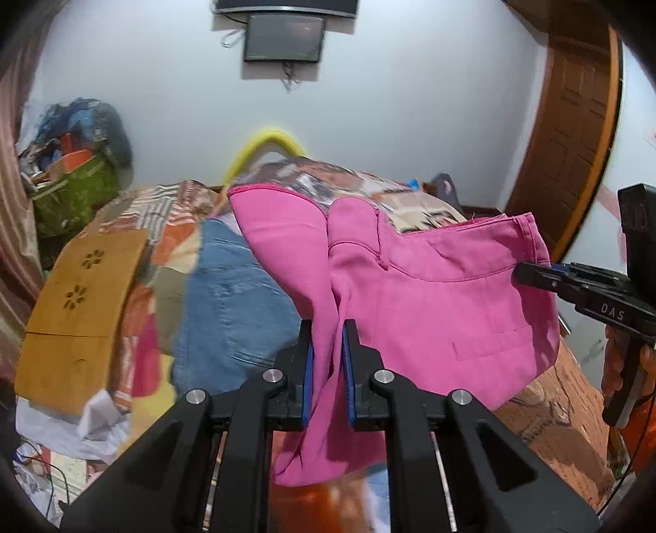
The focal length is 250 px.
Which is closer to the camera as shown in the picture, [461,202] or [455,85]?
[455,85]

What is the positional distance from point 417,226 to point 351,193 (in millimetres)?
194

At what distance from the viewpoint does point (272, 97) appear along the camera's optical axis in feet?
3.660

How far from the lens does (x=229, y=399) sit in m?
0.066

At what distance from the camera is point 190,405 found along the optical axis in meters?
0.058

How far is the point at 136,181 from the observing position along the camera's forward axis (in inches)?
45.47

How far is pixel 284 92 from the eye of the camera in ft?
3.653

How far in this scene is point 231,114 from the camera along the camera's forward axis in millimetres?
1118

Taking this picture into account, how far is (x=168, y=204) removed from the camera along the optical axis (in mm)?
716

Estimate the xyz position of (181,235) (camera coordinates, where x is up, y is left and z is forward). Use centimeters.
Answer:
(8.7, 45.1, 67.1)

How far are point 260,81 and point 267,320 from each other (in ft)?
4.281

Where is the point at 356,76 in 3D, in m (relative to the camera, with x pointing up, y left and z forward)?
(1.058, -0.150, 1.122)

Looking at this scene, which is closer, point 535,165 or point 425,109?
point 425,109

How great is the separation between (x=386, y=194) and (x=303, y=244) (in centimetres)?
60.8

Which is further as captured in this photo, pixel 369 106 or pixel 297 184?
pixel 369 106

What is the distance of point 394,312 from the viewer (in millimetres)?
125

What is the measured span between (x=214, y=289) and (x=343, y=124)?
1.342 meters

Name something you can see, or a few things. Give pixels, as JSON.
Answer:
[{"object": "wooden board", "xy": [78, 304]}, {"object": "wooden door", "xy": [574, 123]}, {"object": "pink pants", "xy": [431, 304]}]
